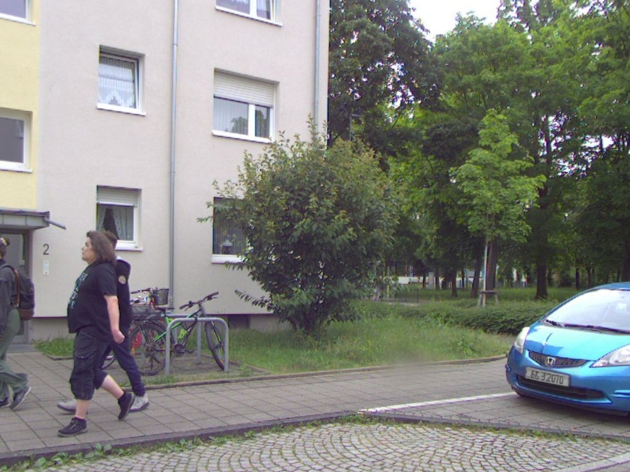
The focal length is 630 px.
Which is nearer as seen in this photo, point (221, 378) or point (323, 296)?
point (221, 378)

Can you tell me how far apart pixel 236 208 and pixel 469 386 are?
541cm

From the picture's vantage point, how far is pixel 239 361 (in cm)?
854

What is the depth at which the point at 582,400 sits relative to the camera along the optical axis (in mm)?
7151

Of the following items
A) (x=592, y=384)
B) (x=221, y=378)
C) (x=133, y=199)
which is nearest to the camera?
(x=592, y=384)

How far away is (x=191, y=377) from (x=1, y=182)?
6.06 meters

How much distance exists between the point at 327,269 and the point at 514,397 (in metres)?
5.01

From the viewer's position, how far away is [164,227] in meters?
13.2

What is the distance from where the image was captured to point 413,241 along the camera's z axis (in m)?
47.4

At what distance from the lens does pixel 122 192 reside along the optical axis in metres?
12.9

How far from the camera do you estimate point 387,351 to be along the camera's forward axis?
10.3m

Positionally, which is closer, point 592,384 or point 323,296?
point 592,384

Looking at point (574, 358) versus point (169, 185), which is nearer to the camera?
point (574, 358)

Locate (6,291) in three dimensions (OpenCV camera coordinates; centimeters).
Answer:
(-314, 54, 603)

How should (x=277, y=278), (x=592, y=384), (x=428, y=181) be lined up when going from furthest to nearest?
(x=428, y=181)
(x=277, y=278)
(x=592, y=384)

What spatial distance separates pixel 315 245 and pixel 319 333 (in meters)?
1.63

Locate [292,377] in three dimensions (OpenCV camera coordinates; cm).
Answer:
(-32, 188, 856)

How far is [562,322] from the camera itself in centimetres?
790

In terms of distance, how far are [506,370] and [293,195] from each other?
468cm

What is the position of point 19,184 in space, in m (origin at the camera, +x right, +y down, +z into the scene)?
(-5.62, -0.96, 11.41)

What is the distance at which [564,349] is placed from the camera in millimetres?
7396

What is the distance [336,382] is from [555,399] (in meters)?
2.65

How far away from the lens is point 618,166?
31.3m
